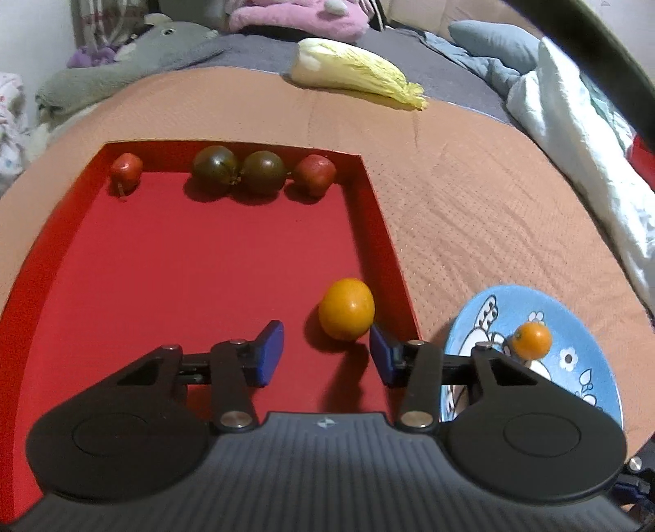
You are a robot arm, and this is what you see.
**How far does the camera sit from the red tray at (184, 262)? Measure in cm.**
18.9 centimeters or so.

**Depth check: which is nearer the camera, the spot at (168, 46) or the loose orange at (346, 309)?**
Should be the loose orange at (346, 309).

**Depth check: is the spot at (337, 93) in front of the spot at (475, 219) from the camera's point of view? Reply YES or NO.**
NO.

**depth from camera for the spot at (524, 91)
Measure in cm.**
Estimated at 51.6 centimeters.

